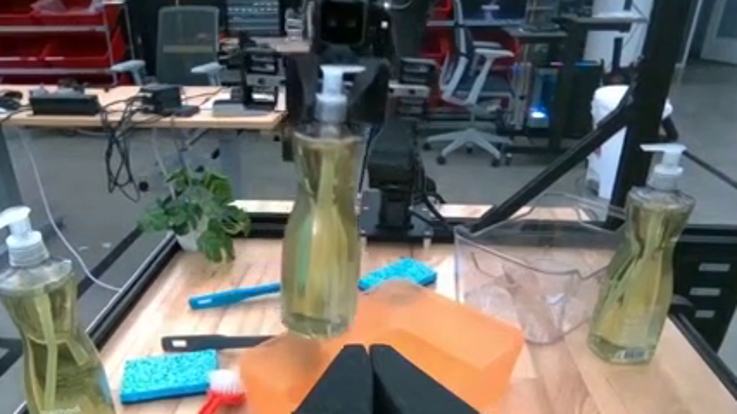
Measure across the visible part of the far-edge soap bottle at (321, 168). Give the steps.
Actual size ≈ 23.8 cm
Edges: (319, 337), (323, 66)
Size in pixels = √((323 − 319)² + (337 − 66)²) = 271 px
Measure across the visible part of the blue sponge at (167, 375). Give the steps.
Actual size ≈ 10.1 cm
Edges: (120, 382), (213, 370)
Size in pixels = √((213 − 120)² + (382 − 370)²) = 94 px
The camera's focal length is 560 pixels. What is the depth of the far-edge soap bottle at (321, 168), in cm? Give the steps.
Depth = focal length × actual size / size in pixels = 560 × 23.8 / 271 = 49.2 cm
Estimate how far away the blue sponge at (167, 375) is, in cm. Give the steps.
Depth = focal length × actual size / size in pixels = 560 × 10.1 / 94 = 60.2 cm
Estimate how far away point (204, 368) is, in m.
0.63
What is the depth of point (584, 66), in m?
3.58
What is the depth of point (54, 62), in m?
4.52
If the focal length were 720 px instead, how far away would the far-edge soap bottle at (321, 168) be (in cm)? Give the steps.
Depth = focal length × actual size / size in pixels = 720 × 23.8 / 271 = 63.2 cm
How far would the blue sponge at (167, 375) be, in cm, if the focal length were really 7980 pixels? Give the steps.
Depth = focal length × actual size / size in pixels = 7980 × 10.1 / 94 = 857.4 cm
